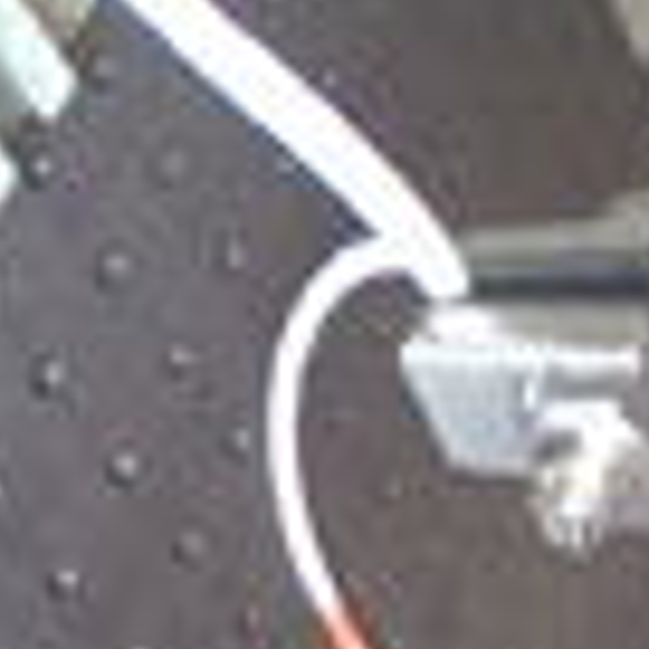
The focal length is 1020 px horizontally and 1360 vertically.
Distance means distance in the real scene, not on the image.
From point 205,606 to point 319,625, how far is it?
0.04 meters

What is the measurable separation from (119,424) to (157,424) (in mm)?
11

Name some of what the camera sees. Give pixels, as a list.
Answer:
- cable (281, 453)

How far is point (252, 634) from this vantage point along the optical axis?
0.26 metres

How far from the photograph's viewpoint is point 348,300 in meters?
0.28

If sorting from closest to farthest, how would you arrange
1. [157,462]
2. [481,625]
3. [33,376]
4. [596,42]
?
[33,376] < [157,462] < [481,625] < [596,42]

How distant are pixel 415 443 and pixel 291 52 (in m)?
0.10

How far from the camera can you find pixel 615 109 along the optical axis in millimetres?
381

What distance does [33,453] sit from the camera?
220mm

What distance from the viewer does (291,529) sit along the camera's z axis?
255 mm

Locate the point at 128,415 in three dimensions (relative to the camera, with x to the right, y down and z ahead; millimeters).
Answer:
(-46, 16, 236)

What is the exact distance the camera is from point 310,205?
0.899 ft

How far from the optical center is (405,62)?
30.0 cm

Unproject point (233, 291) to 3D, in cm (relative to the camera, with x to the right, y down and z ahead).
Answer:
(-2.3, -0.6, 25.7)

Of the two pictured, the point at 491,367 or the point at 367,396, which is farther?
the point at 367,396

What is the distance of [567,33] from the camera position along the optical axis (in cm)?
35.9
